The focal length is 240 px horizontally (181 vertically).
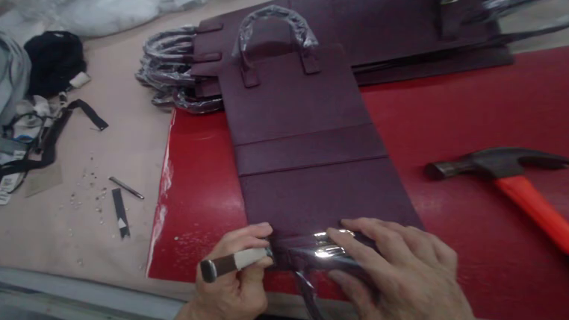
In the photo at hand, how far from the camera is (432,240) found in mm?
269

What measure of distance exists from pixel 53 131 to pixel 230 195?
1.617ft

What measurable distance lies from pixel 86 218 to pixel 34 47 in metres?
0.605

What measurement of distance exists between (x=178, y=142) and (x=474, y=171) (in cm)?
37.2

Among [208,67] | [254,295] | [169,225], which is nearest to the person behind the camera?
[254,295]

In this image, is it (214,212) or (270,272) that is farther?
(214,212)

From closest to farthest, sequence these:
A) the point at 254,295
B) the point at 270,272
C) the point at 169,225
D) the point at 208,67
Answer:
the point at 254,295, the point at 270,272, the point at 169,225, the point at 208,67

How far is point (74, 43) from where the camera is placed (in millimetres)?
504

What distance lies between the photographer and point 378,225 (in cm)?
27.5

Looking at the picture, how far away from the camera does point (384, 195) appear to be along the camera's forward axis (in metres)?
0.320

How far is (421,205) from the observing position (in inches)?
12.38

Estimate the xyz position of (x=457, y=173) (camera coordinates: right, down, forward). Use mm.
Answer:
(171, 19, 309)

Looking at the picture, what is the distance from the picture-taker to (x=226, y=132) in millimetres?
371

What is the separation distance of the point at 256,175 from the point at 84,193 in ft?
1.118

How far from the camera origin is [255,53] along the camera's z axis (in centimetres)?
38.5

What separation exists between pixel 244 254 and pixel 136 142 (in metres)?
0.355

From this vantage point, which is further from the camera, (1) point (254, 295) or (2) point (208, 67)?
(2) point (208, 67)

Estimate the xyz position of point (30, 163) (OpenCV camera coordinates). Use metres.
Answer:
(-0.569, 0.011, 0.401)

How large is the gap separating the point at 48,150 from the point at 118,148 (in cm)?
19.6

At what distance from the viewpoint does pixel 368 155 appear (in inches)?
13.34

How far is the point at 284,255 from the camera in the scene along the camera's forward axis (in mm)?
288

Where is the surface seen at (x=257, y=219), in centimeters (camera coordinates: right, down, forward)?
(-3.7, 10.5, 31.4)
